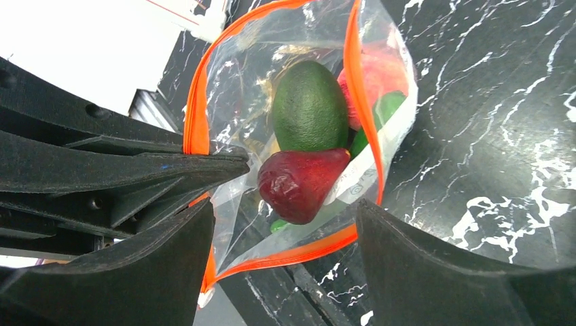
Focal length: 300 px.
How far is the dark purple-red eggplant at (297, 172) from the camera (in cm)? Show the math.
True span: about 4.6 cm
Endpoints: (270, 156), (328, 192)
Span in pixels = sqrt((328 - 270)^2 + (192 - 156)^2) = 68 px
Depth = focal length * true span / span in pixels = 300 * 4.6 / 68 = 20.3 cm
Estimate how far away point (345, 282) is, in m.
0.366
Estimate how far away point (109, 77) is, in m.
0.581
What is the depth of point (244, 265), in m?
0.201
